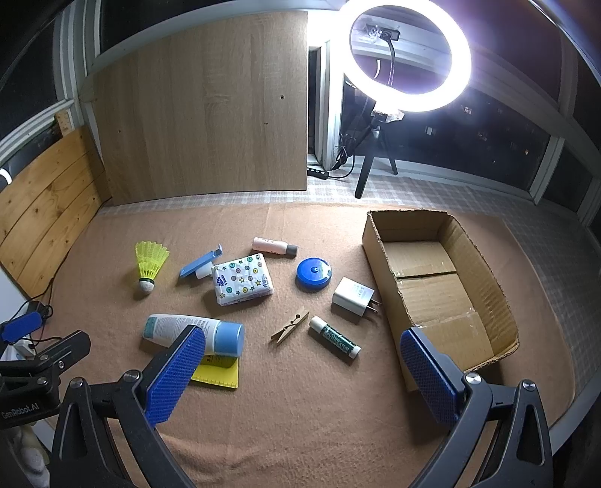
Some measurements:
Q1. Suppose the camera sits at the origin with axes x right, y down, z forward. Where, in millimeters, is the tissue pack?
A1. (-77, 26, 294)

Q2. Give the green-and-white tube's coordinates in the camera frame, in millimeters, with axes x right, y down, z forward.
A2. (38, 89, 260)

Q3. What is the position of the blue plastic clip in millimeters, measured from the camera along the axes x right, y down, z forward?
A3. (-158, 0, 334)

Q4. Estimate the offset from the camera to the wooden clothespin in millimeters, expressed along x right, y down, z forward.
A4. (-14, 79, 275)

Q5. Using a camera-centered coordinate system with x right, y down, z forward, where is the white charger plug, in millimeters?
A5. (66, 44, 288)

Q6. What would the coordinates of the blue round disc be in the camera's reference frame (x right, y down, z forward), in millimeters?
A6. (17, 18, 322)

